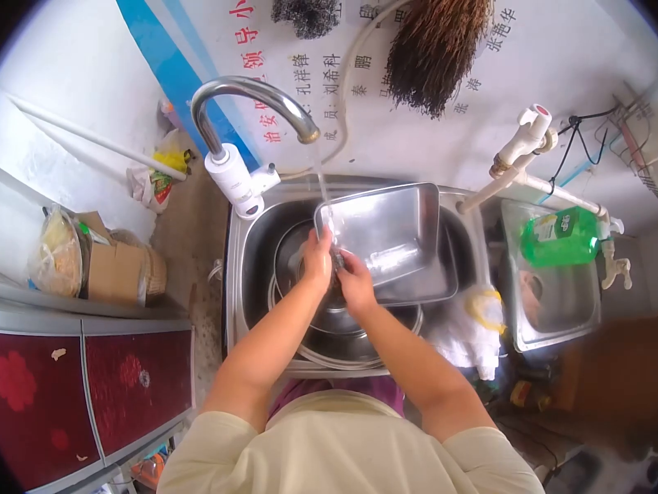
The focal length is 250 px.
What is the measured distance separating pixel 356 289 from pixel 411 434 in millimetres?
249

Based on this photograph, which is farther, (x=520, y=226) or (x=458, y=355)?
(x=520, y=226)

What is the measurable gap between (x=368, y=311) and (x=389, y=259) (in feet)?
0.563

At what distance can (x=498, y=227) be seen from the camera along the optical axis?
0.543 metres

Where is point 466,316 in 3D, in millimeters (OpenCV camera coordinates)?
(272, 134, 437)

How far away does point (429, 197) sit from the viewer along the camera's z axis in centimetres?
48.7

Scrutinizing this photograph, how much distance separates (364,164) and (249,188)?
0.704 ft

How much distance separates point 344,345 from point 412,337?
0.284m

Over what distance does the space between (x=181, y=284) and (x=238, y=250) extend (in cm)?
107.5

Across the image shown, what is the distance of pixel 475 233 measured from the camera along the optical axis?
47.9 centimetres

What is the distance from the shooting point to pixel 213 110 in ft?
1.049

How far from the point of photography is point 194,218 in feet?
4.470

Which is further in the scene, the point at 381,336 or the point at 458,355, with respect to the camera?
the point at 458,355

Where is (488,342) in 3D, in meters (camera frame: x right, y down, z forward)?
(0.310, 0.181, 0.397)

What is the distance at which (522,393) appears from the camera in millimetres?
972

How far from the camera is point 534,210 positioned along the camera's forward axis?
524mm

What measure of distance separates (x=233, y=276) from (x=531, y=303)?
30.30 inches

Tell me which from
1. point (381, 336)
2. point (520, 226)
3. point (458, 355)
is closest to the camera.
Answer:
point (381, 336)

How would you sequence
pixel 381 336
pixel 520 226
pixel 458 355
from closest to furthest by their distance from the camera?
pixel 381 336 → pixel 458 355 → pixel 520 226

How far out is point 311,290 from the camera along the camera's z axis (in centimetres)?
40.5

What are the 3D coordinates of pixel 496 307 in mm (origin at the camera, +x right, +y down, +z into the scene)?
(338, 119, 421)

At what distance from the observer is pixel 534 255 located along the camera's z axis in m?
0.470
